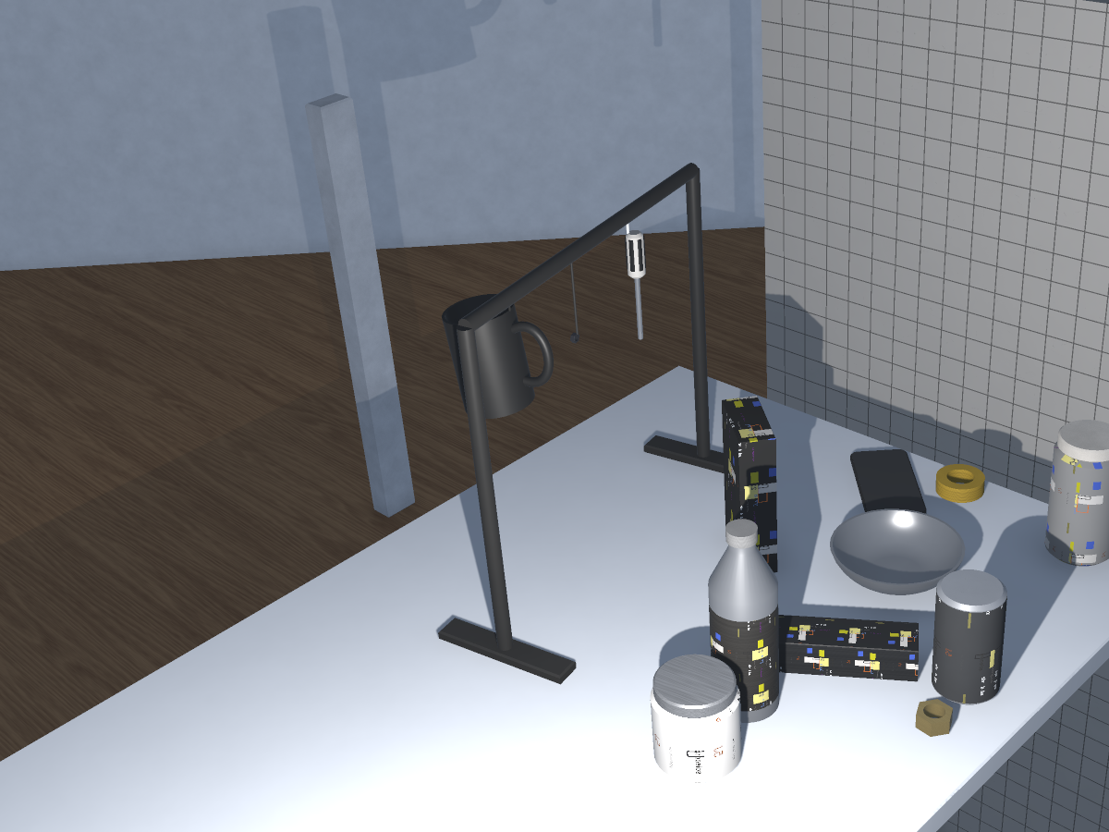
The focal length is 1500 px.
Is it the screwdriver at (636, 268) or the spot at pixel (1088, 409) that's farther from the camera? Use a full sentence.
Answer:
For the screwdriver at (636, 268) versus the spot at pixel (1088, 409), the deeper object is the spot at pixel (1088, 409).
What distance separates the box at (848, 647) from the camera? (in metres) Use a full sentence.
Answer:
The image puts the box at (848, 647) at a depth of 1.51 metres.
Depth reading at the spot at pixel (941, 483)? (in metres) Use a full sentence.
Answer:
The depth of the spot at pixel (941, 483) is 1.79 metres.
